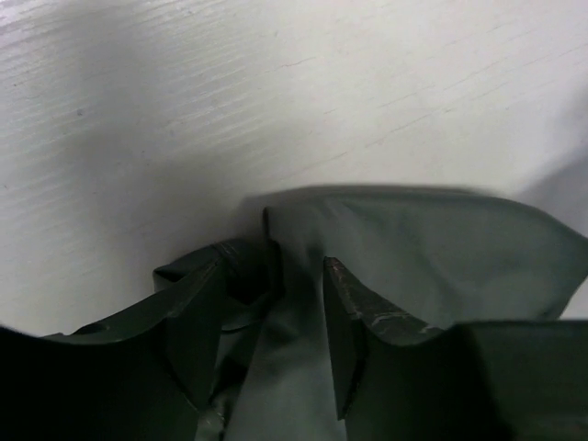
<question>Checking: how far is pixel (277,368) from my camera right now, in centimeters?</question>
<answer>18.0 centimeters</answer>
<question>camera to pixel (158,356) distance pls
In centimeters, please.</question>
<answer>7.4 centimeters</answer>
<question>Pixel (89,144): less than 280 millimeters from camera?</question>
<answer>yes</answer>
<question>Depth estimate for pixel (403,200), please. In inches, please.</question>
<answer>7.2 inches</answer>
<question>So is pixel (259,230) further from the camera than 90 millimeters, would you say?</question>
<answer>yes</answer>
